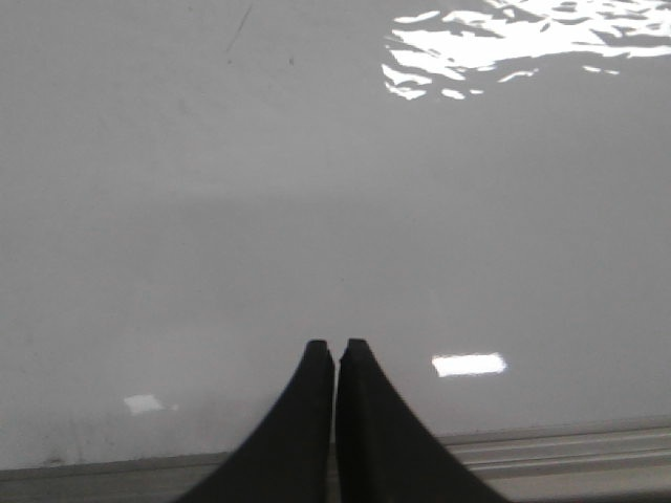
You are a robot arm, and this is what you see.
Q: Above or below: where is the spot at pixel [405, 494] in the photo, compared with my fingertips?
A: Below.
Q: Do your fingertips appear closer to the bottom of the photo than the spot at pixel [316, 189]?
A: Yes.
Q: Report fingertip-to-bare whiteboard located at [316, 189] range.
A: 2.6 in.
